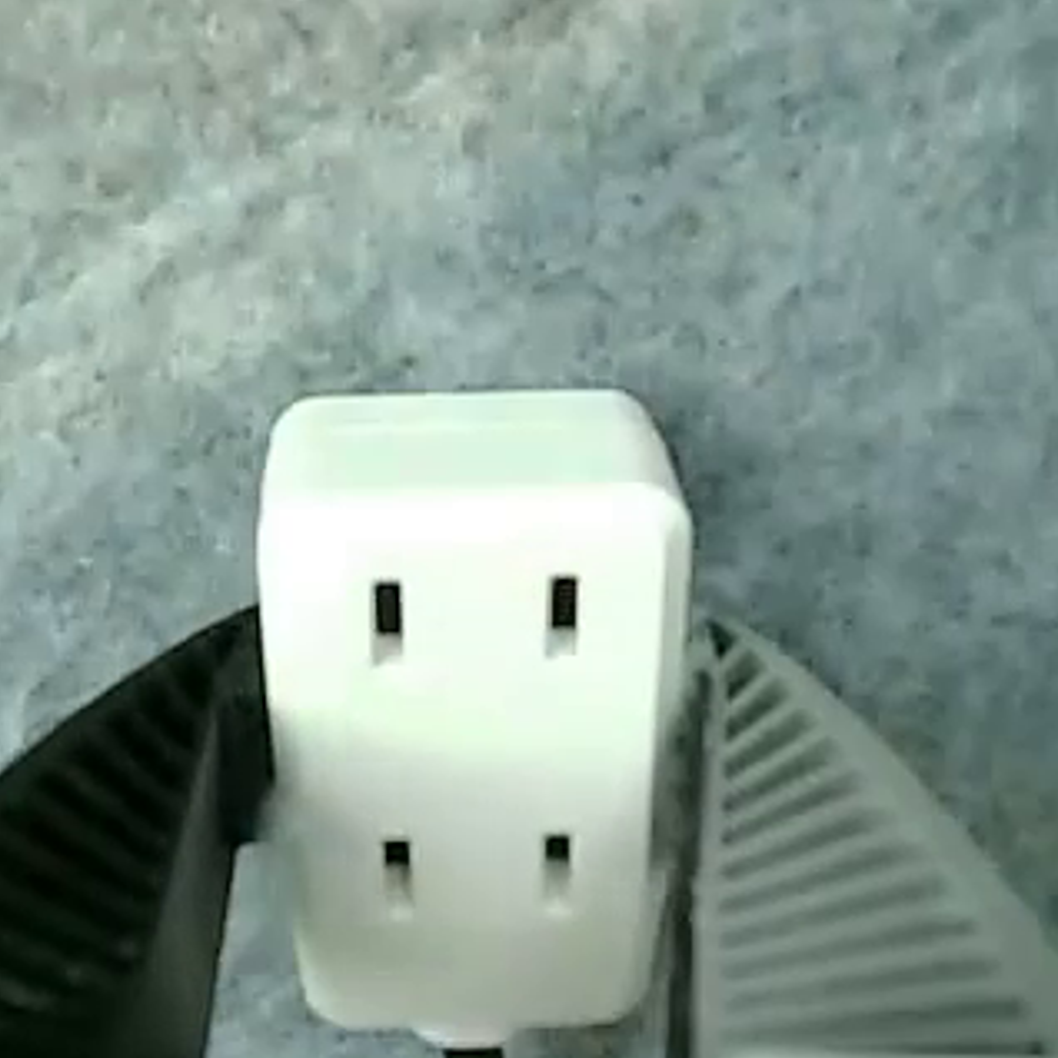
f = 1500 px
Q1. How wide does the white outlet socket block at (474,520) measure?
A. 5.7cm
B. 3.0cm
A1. B.

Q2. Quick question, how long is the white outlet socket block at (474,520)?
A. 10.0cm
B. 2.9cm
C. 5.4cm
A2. C.

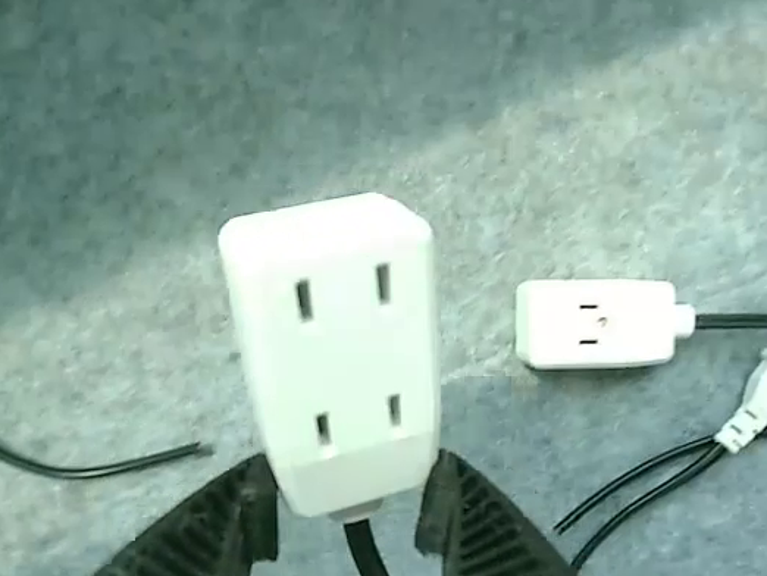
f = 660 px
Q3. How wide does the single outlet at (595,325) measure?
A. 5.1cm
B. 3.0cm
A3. B.

